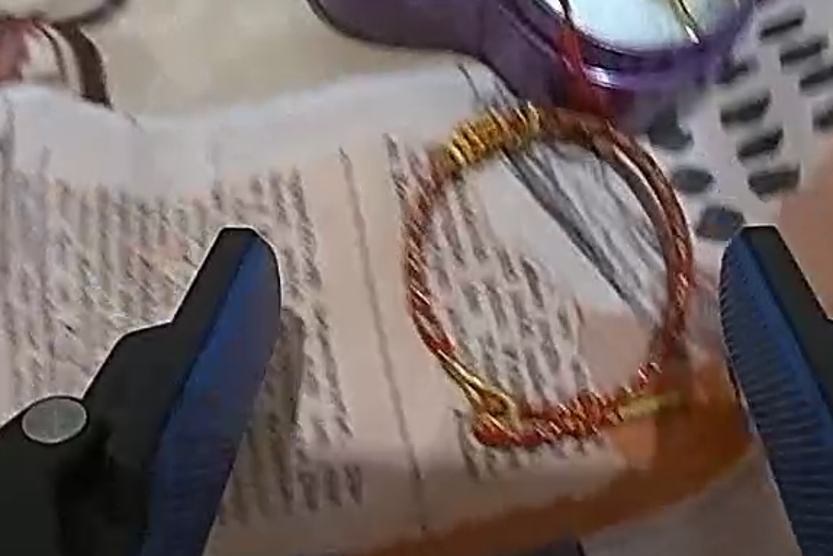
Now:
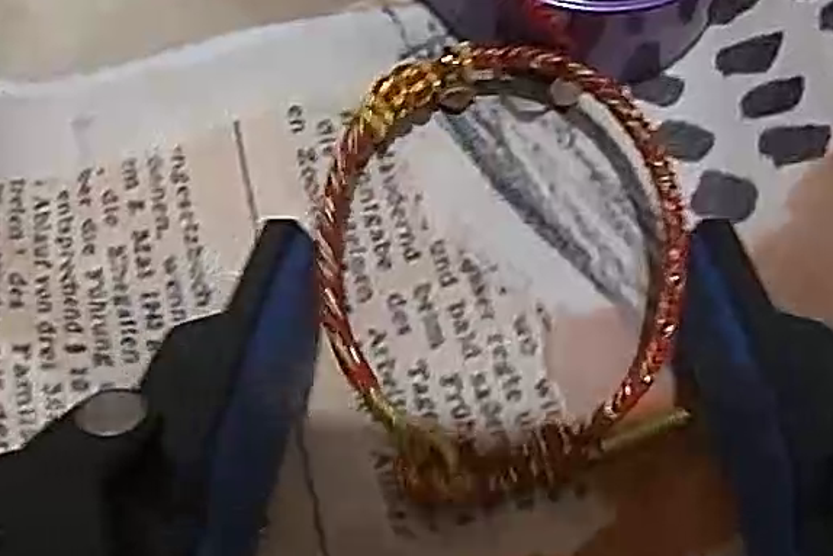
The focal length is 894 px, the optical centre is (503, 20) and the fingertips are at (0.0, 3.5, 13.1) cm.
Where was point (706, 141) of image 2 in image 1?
[706, 179]
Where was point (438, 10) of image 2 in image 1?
[501, 72]
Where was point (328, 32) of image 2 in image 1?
[414, 84]
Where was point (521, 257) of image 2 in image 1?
[564, 264]
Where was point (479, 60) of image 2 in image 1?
[537, 119]
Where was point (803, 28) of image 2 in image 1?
[786, 91]
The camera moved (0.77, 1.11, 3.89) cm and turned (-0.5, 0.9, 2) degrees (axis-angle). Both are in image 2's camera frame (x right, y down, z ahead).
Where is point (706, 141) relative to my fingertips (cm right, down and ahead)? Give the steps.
Same point in image 1: (706, 179)
Lens distortion: too large to triangulate
Estimated depth ≈ 13.8 cm
Right of the camera = (x - centre x) · depth / focal length = (706 - 503) · 13.8 / 894 = 3.1 cm
Down from the camera = (y - centre y) · depth / focal length = (141 - 20) · 13.8 / 894 = 1.9 cm
Offset = (right, down, depth) - fingertips = (3.1, 1.9, 13.8) - (0.0, 3.5, 13.1) = (3.1, -1.6, 0.7) cm
If I closed now, would that point be between the fingertips? maybe
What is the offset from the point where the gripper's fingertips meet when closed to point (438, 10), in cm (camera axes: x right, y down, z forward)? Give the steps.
Same point in image 1: (501, 72)
Lens distortion: small
Without the rotation = (501, 72) rotated by (0.5, -0.9, -2) degrees = (489, 64)
Parallax in y = 64 - 10 = 54 px
Pixels from centre = 64 - 20 = 44 px
Depth = (focal length · move down - pixels from centre · move ahead) / parallax = (894 · 1.11 - 44 · 3.89) / 54 = (992.34 - 171.16) / 54 = 821.18 / 54 = 15.2 cm
Right of the camera = (x - centre x) · depth / focal length = (438 - 503) · 15.2 / 894 = -1.1 cm
Down from the camera = (y - centre y) · depth / focal length = (10 - 20) · 15.2 / 894 = -0.2 cm
Offset = (right, down, depth) - fingertips = (-1.1, -0.2, 15.2) - (0.0, 3.5, 13.1) = (-1.1, -3.7, 2.1) cm
If I closed now, would that point be between the fingertips? no
